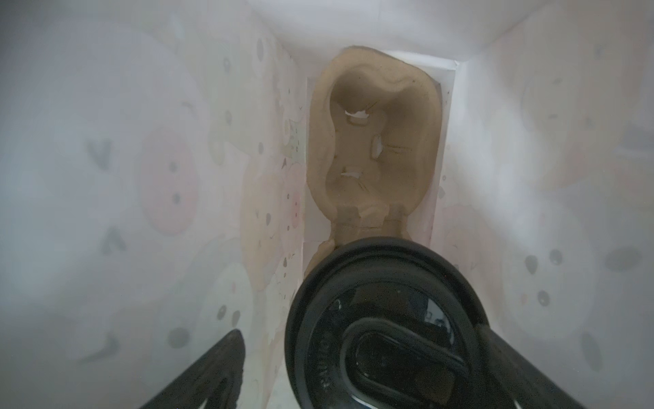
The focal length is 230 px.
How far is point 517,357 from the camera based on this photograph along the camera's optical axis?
2.83 inches

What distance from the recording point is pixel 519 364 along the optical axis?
70mm

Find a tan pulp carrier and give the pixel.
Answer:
(374, 142)

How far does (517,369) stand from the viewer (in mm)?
69

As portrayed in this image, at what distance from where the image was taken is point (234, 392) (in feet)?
0.293

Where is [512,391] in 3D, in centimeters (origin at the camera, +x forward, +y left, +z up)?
(6.8, -5.3, -5.1)

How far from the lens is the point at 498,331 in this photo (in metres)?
0.132

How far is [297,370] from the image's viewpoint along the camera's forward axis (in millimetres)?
90

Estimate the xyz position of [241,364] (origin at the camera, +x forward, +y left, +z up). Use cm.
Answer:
(9.4, 3.9, -6.0)

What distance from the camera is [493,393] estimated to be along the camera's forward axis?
3.08 inches

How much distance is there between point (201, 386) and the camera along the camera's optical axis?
70 millimetres
